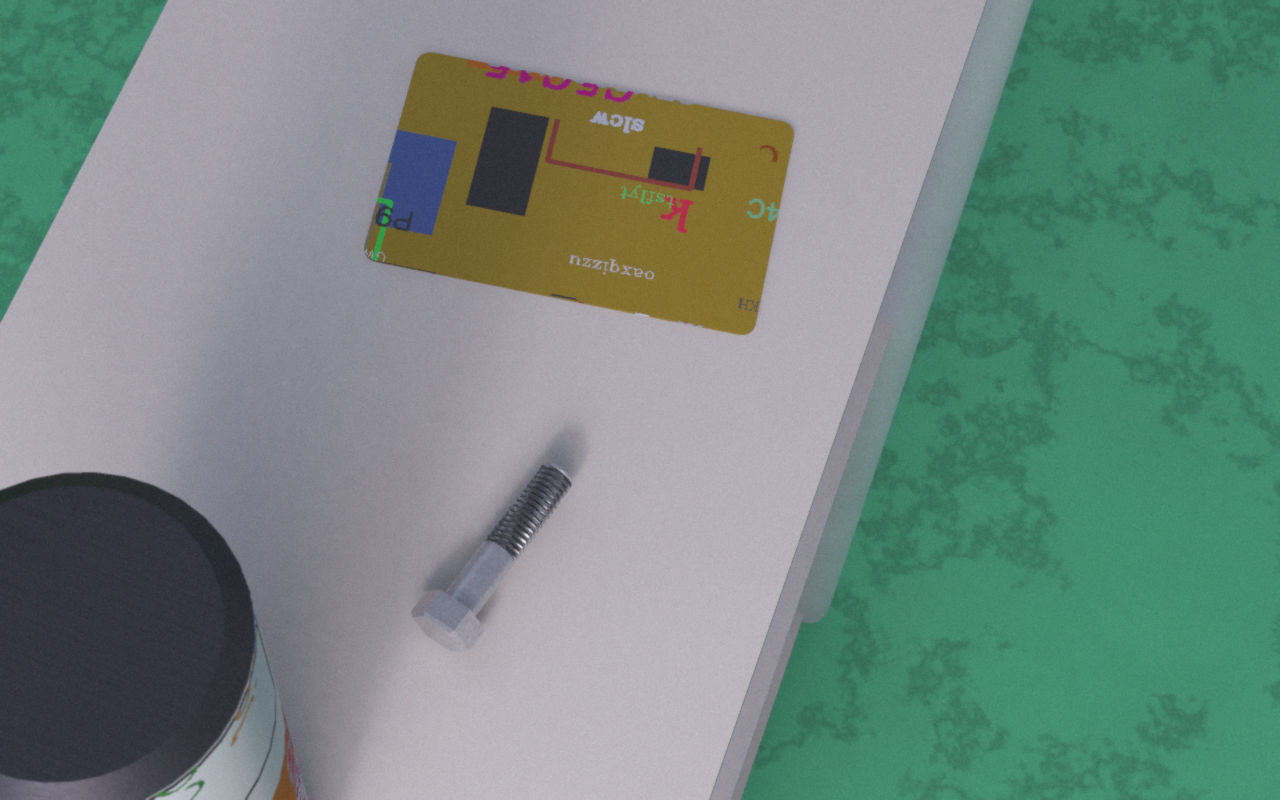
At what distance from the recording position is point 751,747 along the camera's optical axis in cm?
110.8

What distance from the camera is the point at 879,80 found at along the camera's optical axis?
0.560m

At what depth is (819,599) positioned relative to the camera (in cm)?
111.7

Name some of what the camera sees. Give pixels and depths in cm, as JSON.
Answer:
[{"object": "bolt", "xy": [490, 563], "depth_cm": 49.6}]

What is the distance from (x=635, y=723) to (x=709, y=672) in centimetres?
1.8

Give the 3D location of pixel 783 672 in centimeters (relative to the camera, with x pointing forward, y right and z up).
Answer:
(112.3, 6.5, -12.3)

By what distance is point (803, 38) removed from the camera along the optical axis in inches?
22.19

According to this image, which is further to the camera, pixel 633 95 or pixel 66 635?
pixel 633 95

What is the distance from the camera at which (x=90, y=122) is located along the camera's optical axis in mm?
1239

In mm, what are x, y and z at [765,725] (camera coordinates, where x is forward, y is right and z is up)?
(1113, 56, -146)

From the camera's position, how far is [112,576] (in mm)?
360

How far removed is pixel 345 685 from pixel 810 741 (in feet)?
2.128

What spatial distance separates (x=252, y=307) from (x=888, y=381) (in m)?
0.417

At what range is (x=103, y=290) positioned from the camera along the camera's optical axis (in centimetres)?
52.9

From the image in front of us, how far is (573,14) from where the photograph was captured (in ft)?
1.849

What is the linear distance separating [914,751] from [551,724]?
65.1 centimetres

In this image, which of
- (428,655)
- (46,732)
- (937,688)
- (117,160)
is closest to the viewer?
(46,732)
